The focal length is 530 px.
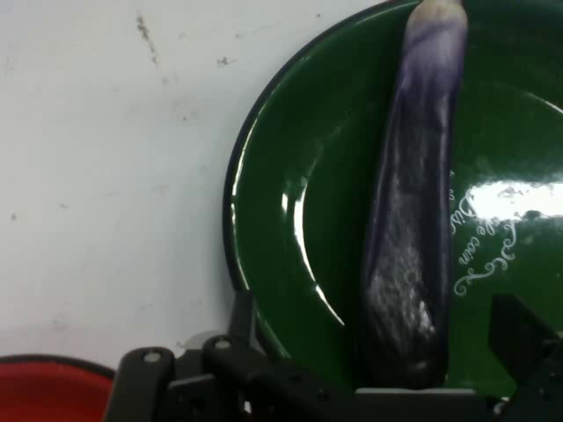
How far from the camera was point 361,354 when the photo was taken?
9.19 inches

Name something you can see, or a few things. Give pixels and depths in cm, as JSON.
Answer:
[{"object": "red plate", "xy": [48, 390], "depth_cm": 24.9}, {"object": "green plate", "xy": [290, 229], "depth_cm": 26.5}]

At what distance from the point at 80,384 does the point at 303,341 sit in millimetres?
102

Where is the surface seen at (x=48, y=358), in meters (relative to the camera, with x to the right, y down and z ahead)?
(-0.110, 0.070, 0.254)

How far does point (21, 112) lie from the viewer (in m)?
0.321

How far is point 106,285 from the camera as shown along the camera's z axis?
0.925 ft

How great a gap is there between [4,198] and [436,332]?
0.246 metres

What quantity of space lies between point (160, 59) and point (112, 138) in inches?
2.18

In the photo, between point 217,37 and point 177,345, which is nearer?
point 177,345

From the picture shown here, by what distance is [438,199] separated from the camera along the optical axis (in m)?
0.235

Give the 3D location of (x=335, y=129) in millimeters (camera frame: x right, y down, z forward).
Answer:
(28, -42, 276)

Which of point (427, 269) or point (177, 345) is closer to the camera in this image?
point (427, 269)

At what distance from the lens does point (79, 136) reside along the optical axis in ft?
1.016

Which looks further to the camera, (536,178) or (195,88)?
(195,88)

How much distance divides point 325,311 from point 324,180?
0.067 m

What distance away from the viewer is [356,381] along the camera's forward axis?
0.238 metres

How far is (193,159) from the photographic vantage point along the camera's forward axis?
0.967ft

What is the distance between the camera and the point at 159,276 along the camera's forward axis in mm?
279
